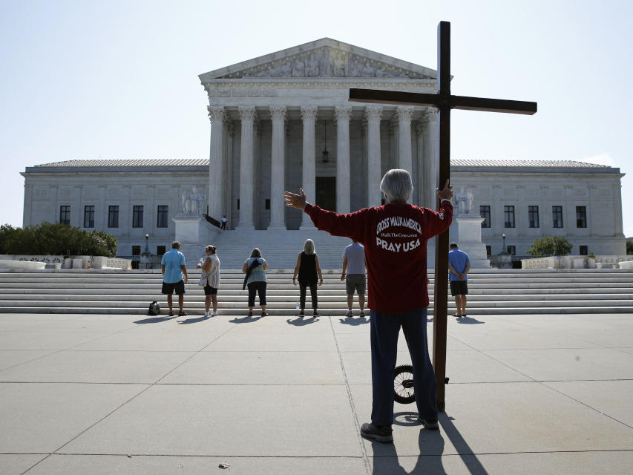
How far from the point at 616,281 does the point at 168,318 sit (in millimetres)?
15491

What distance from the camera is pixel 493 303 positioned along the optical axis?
1446cm

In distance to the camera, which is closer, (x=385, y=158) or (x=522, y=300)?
(x=522, y=300)

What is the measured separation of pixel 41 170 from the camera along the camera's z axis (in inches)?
2282

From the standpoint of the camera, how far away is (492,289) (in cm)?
1684

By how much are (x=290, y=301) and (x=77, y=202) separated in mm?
49705

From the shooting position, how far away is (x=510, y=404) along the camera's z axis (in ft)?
15.6

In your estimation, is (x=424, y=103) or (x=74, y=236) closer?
(x=424, y=103)

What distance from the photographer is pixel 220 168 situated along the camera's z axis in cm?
3853

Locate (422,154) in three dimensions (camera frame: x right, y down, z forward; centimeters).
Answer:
(884, -696, 4202)

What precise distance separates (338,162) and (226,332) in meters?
29.2

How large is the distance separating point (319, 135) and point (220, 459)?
4203cm

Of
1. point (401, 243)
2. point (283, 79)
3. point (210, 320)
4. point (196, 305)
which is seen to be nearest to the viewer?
point (401, 243)

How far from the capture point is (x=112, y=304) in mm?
14722

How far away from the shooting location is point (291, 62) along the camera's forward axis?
3870 cm

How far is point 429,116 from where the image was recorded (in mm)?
39269

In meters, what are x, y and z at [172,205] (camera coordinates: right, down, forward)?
(-15.89, -3.57, 56.30)

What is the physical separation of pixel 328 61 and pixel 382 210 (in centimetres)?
3699

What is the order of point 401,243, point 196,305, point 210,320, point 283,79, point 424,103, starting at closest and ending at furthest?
point 401,243, point 424,103, point 210,320, point 196,305, point 283,79

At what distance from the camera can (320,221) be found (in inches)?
159

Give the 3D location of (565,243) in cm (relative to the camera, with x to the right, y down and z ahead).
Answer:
(2436, 54, 4915)

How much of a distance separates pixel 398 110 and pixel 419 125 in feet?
16.8

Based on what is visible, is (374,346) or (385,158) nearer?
(374,346)
